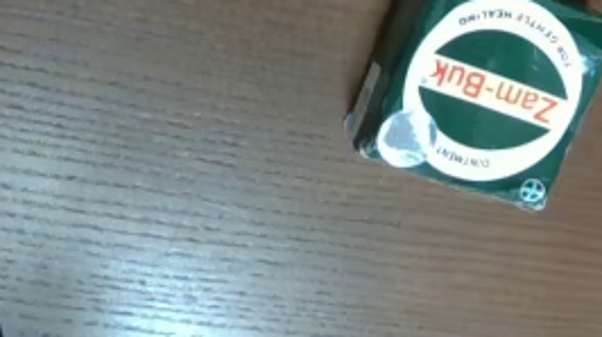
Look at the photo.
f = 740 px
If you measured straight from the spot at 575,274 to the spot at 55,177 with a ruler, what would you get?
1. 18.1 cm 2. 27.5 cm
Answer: 1
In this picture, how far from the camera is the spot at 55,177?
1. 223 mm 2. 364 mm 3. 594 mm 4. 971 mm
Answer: 1
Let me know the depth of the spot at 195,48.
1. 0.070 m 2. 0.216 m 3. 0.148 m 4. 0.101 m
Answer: 2
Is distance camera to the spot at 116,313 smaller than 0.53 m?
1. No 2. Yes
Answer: 2
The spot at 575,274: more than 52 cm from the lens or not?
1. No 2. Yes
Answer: 1
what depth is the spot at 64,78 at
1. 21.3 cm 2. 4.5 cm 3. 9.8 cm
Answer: 1
